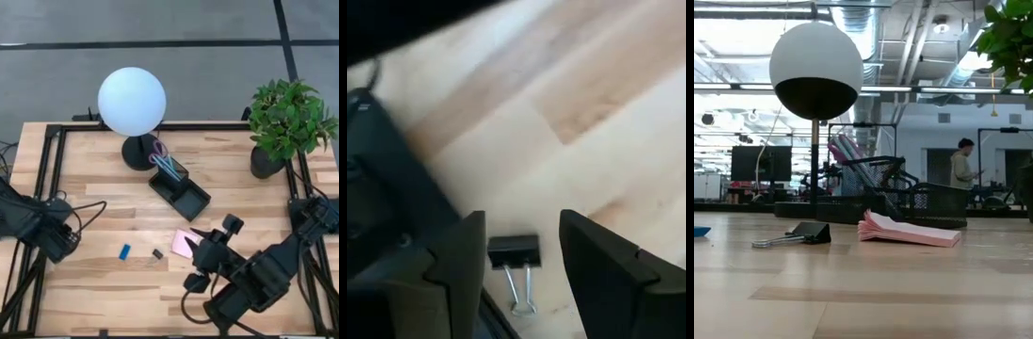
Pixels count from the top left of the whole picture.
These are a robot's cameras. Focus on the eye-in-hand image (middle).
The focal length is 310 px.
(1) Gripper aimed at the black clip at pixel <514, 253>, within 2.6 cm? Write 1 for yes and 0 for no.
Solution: 0
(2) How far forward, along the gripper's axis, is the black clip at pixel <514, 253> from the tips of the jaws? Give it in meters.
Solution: 0.066 m.
